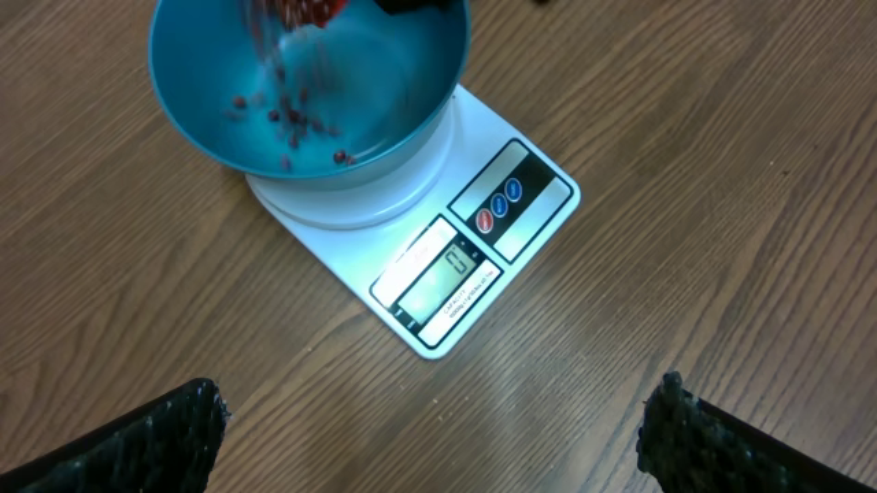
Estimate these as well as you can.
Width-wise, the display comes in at 2 cm.
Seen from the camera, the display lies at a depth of 28 cm.
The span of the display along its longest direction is 5 cm.
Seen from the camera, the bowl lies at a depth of 29 cm.
